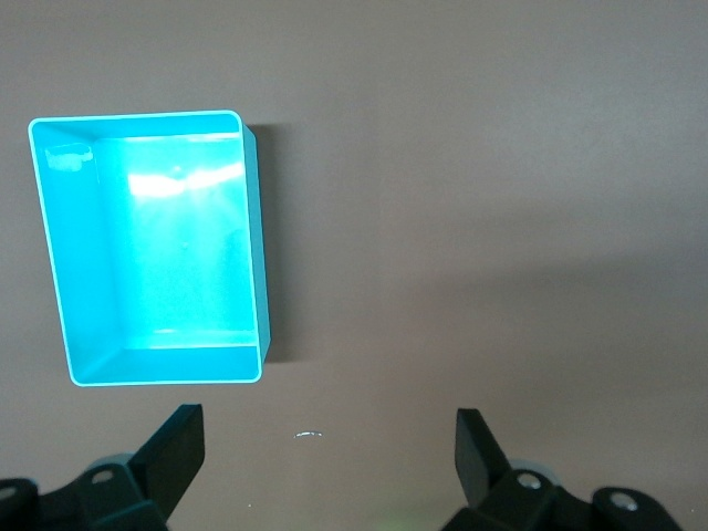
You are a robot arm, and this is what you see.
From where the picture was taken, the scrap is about 654 mm away.
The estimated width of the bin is 256 mm.
